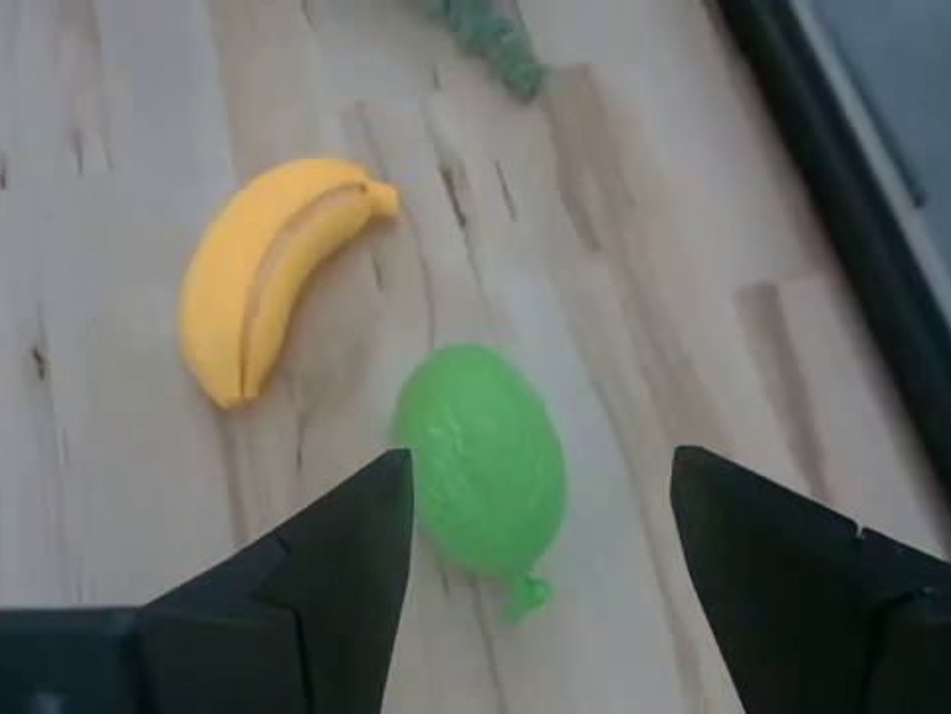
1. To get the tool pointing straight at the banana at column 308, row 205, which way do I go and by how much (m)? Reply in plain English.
Translate 0.070 meters to the left and 0.029 meters up.
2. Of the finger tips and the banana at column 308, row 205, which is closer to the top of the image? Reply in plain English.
The banana at column 308, row 205 is closer to the top edge than the finger tips.
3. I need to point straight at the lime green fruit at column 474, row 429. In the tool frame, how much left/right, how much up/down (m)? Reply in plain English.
The in-plane displacement from the gripper axis to the lime green fruit at column 474, row 429 amounts to 0.014 meters to the left and 0.025 meters down.
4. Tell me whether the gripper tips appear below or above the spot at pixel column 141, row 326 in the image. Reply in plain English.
In the image, the gripper tips are below the spot at pixel column 141, row 326.
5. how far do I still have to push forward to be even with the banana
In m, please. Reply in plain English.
The banana: 0.121 meters.
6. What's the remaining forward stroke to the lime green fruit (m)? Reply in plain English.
Roughly 0.066 meters.
